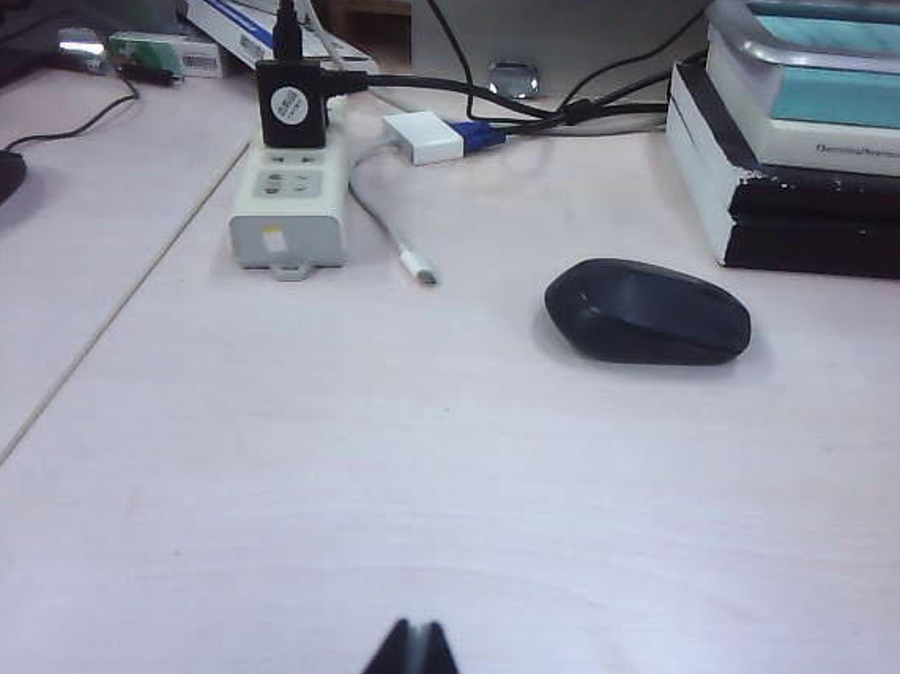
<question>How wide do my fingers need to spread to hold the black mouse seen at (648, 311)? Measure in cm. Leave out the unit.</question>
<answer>4.8</answer>
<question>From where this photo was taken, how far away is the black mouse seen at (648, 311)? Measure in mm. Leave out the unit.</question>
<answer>321</answer>
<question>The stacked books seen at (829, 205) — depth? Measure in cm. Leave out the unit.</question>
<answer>40.0</answer>
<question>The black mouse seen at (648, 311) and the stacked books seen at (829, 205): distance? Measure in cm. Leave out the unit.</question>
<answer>15.5</answer>
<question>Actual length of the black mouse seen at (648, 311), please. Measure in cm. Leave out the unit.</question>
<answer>9.7</answer>
